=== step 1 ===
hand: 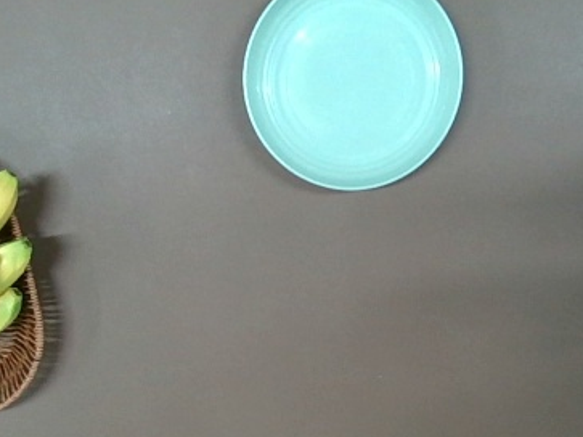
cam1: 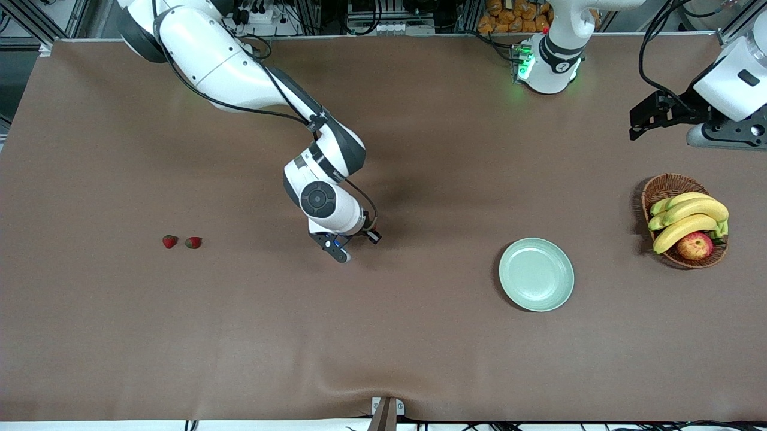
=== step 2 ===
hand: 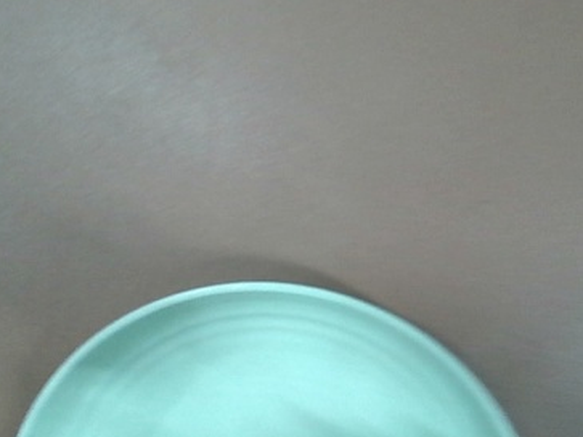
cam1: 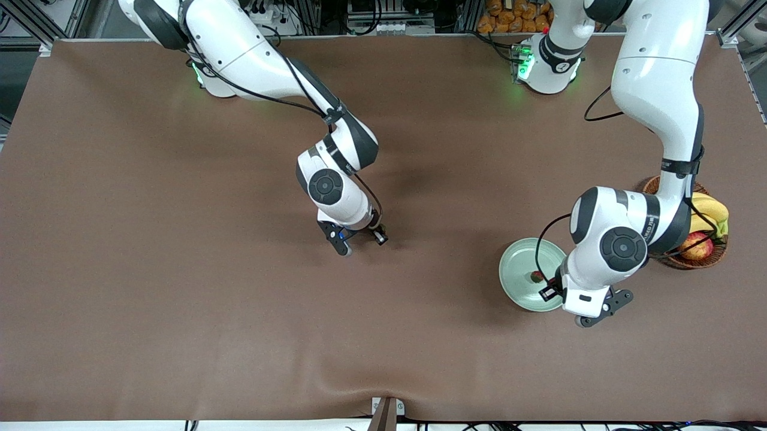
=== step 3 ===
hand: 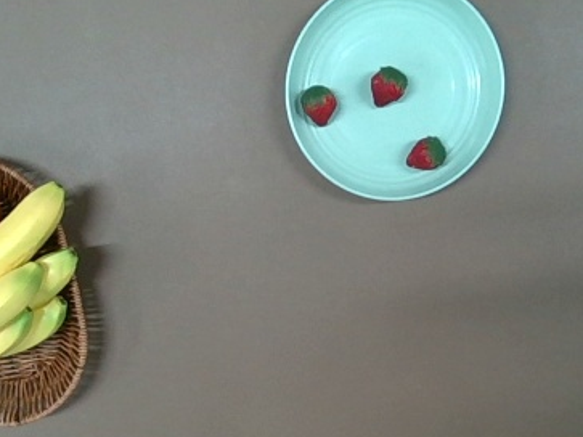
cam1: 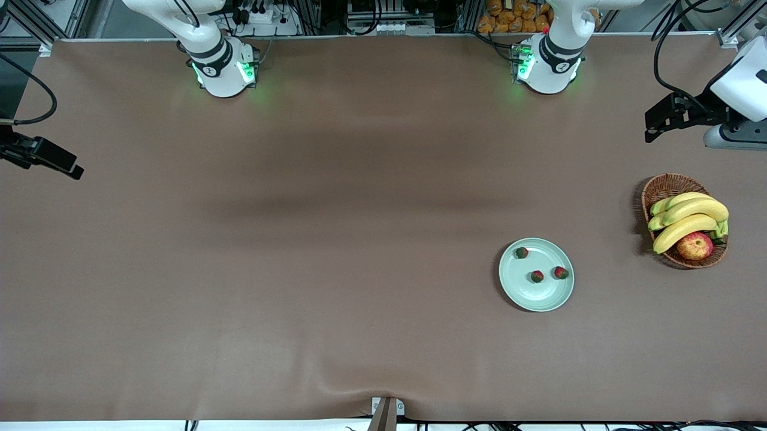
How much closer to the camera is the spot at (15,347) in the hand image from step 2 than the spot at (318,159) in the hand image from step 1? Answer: 0.346m
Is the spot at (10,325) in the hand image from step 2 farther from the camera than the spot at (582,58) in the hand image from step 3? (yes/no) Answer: no
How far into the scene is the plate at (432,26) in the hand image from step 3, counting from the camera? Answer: 0.586m
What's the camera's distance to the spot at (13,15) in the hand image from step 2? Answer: 0.250m
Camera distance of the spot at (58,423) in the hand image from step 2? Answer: 0.227m
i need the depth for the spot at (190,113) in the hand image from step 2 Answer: 0.243m
